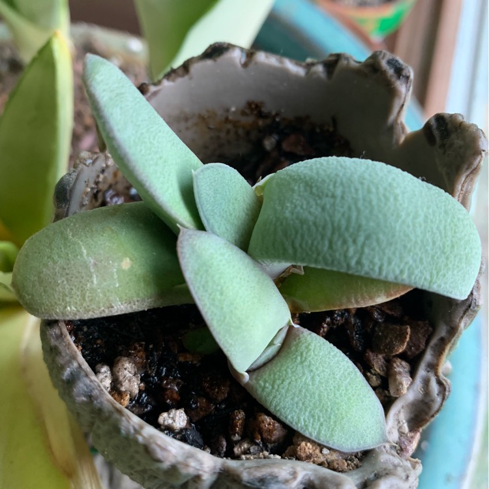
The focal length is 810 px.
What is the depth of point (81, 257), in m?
0.140
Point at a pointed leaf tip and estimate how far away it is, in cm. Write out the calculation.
Position in the image: (143, 145)
Edge pixels: (87, 56), (197, 228)
Apparent size = sqrt((197 - 87)^2 + (228 - 56)^2) = 204 px
Actual size ≈ 3.5 cm
Distance from the camera = focal length * actual size / apparent size = 810 * 3.5 / 204 = 13.9 cm
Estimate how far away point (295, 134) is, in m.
0.198
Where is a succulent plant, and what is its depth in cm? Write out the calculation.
Position in the image: (250, 257)
Edge pixels: (45, 228), (465, 296)
Apparent size = sqrt((465 - 45)^2 + (296 - 228)^2) = 425 px
Actual size ≈ 7.4 cm
Distance from the camera = focal length * actual size / apparent size = 810 * 7.4 / 425 = 14.1 cm
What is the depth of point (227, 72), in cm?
18.5
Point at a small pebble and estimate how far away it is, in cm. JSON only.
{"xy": [126, 376], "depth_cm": 15.5}
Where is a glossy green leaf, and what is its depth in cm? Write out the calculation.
Position in the image: (368, 225)
Edge pixels: (264, 202), (479, 251)
Apparent size = sqrt((479 - 264)^2 + (251 - 202)^2) = 221 px
Actual size ≈ 3.6 cm
Distance from the camera = focal length * actual size / apparent size = 810 * 3.6 / 221 = 13.2 cm
